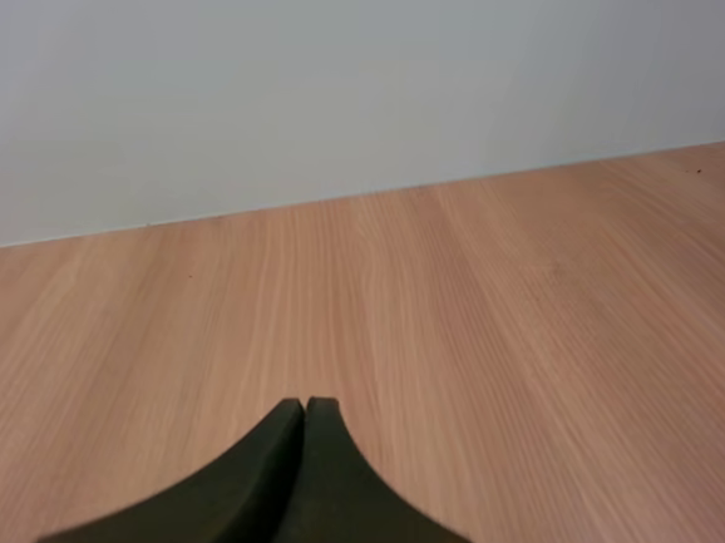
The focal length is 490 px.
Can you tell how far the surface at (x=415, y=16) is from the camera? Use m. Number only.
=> 0.401
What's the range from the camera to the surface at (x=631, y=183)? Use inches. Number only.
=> 17.3
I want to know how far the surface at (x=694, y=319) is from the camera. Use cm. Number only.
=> 29.3
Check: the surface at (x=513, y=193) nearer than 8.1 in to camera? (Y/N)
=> N
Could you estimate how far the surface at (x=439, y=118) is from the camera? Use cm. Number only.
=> 45.1
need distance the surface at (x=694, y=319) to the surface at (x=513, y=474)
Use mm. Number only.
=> 162
